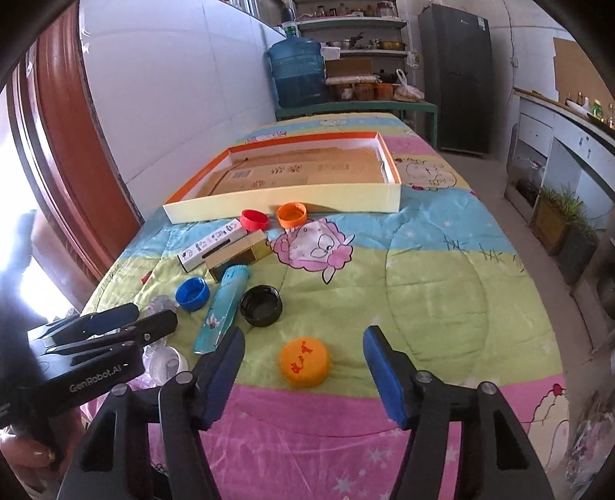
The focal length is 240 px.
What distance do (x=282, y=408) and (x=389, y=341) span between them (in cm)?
7.8

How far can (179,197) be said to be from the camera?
0.305 meters

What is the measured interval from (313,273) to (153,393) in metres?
0.147

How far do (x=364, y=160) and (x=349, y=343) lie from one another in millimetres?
293

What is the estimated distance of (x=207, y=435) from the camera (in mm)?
108

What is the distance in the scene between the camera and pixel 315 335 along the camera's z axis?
0.151 meters

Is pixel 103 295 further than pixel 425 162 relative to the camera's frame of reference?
No

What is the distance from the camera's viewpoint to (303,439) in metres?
0.104

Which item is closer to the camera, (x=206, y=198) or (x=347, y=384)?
(x=347, y=384)

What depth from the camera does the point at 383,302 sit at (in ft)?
0.526

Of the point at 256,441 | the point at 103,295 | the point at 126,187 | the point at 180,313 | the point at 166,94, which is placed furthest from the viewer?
the point at 166,94

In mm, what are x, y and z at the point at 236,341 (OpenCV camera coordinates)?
(-31, 33, 101)

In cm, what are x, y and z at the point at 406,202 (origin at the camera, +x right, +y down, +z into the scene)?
(11.5, -7.6, 24.4)

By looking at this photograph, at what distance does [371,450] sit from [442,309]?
10.6 centimetres

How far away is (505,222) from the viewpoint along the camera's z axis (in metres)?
0.948

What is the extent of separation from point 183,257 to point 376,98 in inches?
47.50

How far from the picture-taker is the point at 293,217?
0.245 meters

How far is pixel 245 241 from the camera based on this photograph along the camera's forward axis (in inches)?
8.21

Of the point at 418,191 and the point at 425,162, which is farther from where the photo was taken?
the point at 425,162

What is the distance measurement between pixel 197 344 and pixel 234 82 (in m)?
0.816

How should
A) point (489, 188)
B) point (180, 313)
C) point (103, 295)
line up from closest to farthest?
point (180, 313), point (103, 295), point (489, 188)

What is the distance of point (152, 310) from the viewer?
0.544 ft

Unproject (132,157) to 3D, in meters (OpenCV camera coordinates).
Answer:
(-0.290, -0.187, 0.285)
